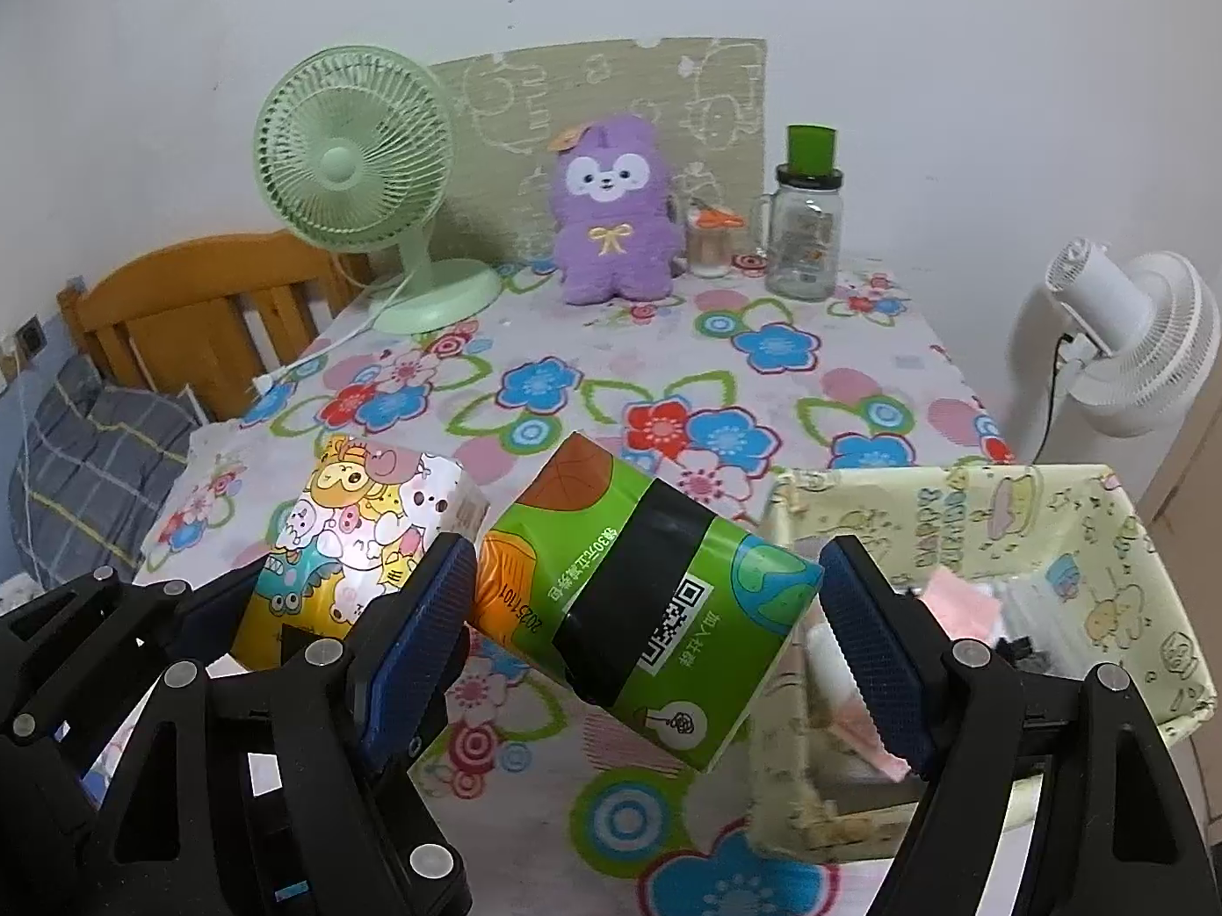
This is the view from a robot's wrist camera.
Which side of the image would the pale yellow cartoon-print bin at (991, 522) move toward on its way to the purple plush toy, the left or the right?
Left
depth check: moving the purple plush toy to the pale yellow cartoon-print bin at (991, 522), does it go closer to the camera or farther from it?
Closer
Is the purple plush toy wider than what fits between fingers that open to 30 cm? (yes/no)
No
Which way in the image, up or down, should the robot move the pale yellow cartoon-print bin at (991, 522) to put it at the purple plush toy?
Up
